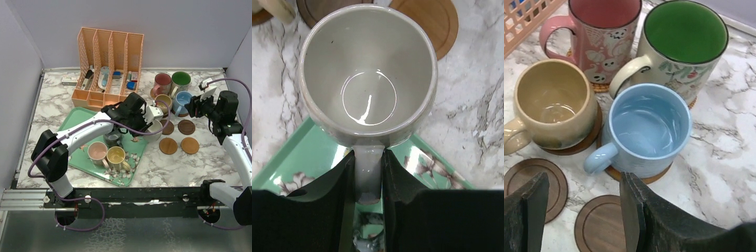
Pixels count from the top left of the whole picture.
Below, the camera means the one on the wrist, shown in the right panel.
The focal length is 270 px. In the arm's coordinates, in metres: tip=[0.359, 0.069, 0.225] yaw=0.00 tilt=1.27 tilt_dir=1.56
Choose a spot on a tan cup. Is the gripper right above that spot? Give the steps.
Tan cup: pixel (555, 102)
Where the gripper would land: (582, 219)
Gap right in the image ~ -0.039 m
Gap up in the image ~ 0.153 m
Image right, in the arm's axes = (cos(yaw), sin(yaw)) = (cos(0.00), sin(0.00)) = (1.000, 0.000)
Image up, in the arm's axes = (-sin(yaw), cos(yaw)) = (0.000, 1.000)
Move = gap right * image right + gap up * image up = -0.039 * (1.000, 0.000) + 0.153 * (0.000, 1.000) = (-0.039, 0.153) m
Target = tip + move = (0.359, 0.069) + (-0.039, 0.153) = (0.320, 0.222) m
Distance to move = sqrt((-0.039)**2 + 0.153**2) = 0.158 m
Lined up (within 0.02 m)? 0.158 >= 0.02, so no
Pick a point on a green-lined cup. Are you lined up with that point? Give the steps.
Green-lined cup: pixel (685, 32)
Where the gripper would land: (582, 219)
Gap right in the image ~ 0.136 m
Gap up in the image ~ 0.233 m
Image right, in the arm's axes = (cos(yaw), sin(yaw)) = (cos(0.00), sin(0.00)) = (1.000, 0.000)
Image up, in the arm's axes = (-sin(yaw), cos(yaw)) = (0.000, 1.000)
Move = gap right * image right + gap up * image up = 0.136 * (1.000, 0.000) + 0.233 * (0.000, 1.000) = (0.136, 0.233) m
Target = tip + move = (0.359, 0.069) + (0.136, 0.233) = (0.495, 0.302) m
Distance to move = sqrt(0.136**2 + 0.233**2) = 0.270 m
Lined up (within 0.02 m)? 0.270 >= 0.02, so no
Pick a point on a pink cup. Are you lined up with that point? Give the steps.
Pink cup: pixel (603, 15)
Where the gripper would land: (582, 219)
Gap right in the image ~ 0.024 m
Gap up in the image ~ 0.244 m
Image right, in the arm's axes = (cos(yaw), sin(yaw)) = (cos(0.00), sin(0.00)) = (1.000, 0.000)
Image up, in the arm's axes = (-sin(yaw), cos(yaw)) = (0.000, 1.000)
Move = gap right * image right + gap up * image up = 0.024 * (1.000, 0.000) + 0.244 * (0.000, 1.000) = (0.024, 0.244) m
Target = tip + move = (0.359, 0.069) + (0.024, 0.244) = (0.383, 0.313) m
Distance to move = sqrt(0.024**2 + 0.244**2) = 0.245 m
Lined up (within 0.02 m)? 0.245 >= 0.02, so no
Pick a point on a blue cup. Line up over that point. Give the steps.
Blue cup: pixel (649, 126)
Where the gripper would land: (582, 219)
Gap right in the image ~ 0.093 m
Gap up in the image ~ 0.124 m
Image right, in the arm's axes = (cos(yaw), sin(yaw)) = (cos(0.00), sin(0.00)) = (1.000, 0.000)
Image up, in the arm's axes = (-sin(yaw), cos(yaw)) = (0.000, 1.000)
Move = gap right * image right + gap up * image up = 0.093 * (1.000, 0.000) + 0.124 * (0.000, 1.000) = (0.093, 0.124) m
Target = tip + move = (0.359, 0.069) + (0.093, 0.124) = (0.452, 0.193) m
Distance to move = sqrt(0.093**2 + 0.124**2) = 0.155 m
Lined up before moving (within 0.02 m)? 0.155 >= 0.02, so no
